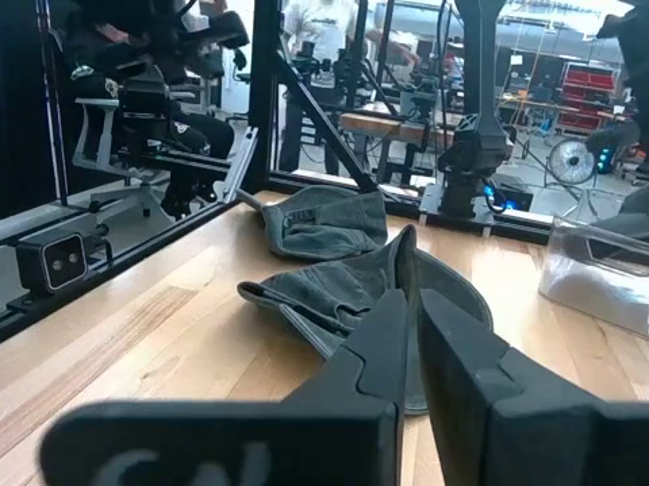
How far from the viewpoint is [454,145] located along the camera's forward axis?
2.335 feet

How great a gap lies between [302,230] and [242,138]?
0.987 feet

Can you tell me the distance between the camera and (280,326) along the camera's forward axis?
0.439 m

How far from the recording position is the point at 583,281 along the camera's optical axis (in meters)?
0.526

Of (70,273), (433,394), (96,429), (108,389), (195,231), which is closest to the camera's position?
(96,429)

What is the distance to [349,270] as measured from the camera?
50.2cm

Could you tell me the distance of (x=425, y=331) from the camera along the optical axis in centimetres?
9.1

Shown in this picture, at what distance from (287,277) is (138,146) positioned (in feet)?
2.460

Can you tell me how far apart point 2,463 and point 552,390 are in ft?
1.077

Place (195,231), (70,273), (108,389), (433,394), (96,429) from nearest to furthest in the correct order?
1. (96,429)
2. (433,394)
3. (108,389)
4. (70,273)
5. (195,231)

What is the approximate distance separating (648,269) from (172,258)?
56.8cm

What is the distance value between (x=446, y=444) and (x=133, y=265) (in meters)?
0.507

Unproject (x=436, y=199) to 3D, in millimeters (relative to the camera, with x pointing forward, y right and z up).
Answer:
(833, 216, 85)

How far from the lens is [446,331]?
8.0cm

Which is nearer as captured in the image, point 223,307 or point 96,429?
point 96,429

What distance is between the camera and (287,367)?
0.381m

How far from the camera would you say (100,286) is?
0.475 meters

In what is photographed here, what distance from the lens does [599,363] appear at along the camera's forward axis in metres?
0.432

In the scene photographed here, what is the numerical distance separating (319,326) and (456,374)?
0.343 metres

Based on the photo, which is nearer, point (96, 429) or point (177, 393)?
point (96, 429)

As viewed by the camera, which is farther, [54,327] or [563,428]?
[54,327]

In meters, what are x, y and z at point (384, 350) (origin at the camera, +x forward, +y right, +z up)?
(0.072, 0.010, -0.018)

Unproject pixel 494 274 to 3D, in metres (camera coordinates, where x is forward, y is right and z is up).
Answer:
(0.617, 0.246, -0.046)
